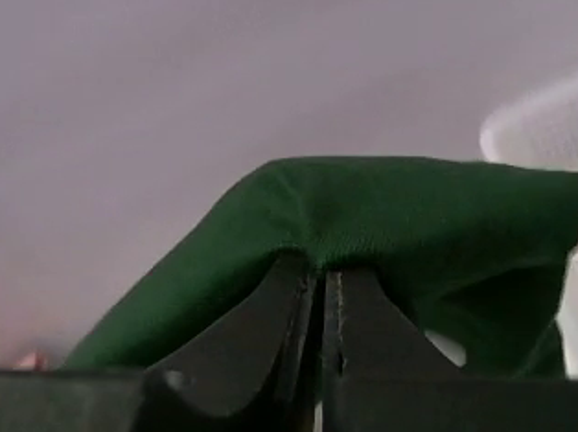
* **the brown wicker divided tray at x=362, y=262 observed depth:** Can't see any brown wicker divided tray.
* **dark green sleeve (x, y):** x=396, y=223
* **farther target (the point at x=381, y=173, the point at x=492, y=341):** The point at x=492, y=341.
